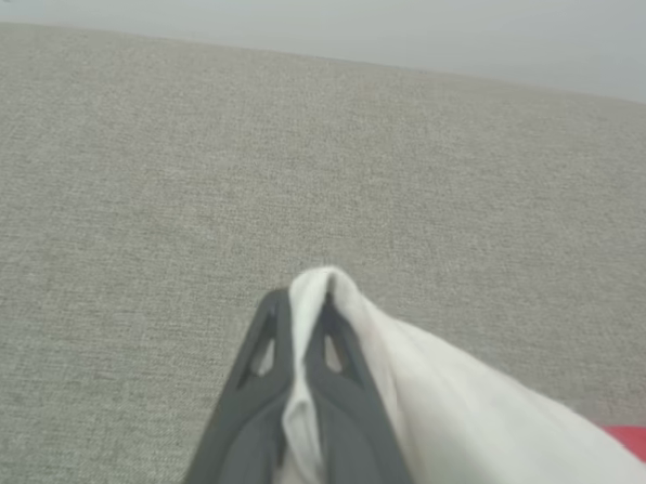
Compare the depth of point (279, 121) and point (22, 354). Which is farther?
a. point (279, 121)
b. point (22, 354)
a

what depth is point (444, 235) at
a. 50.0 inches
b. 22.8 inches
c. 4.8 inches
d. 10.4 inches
d

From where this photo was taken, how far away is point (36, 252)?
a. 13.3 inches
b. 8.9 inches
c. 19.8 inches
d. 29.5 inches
b

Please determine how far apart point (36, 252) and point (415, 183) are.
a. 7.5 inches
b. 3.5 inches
a

